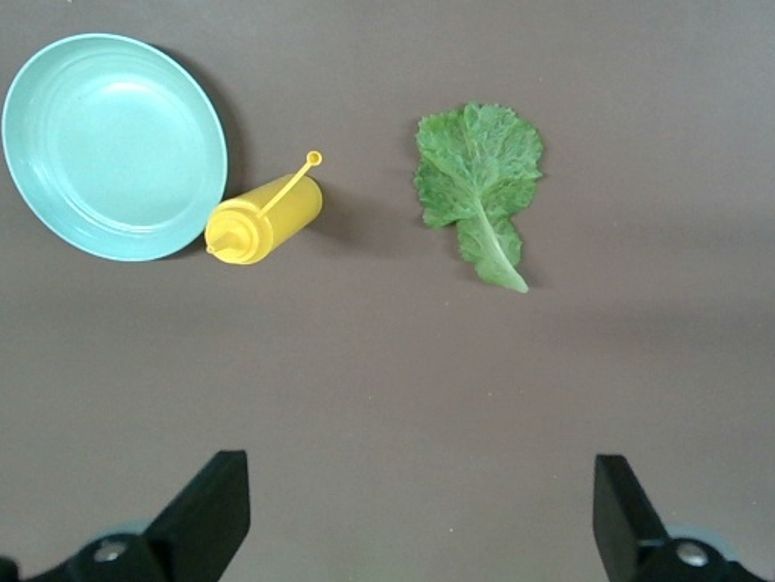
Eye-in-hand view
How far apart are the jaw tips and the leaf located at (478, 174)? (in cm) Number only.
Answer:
37.6
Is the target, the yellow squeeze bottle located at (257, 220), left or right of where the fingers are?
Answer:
left
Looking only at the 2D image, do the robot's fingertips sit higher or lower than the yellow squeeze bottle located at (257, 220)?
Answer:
lower
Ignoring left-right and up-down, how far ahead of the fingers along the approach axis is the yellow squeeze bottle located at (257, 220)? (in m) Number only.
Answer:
0.249
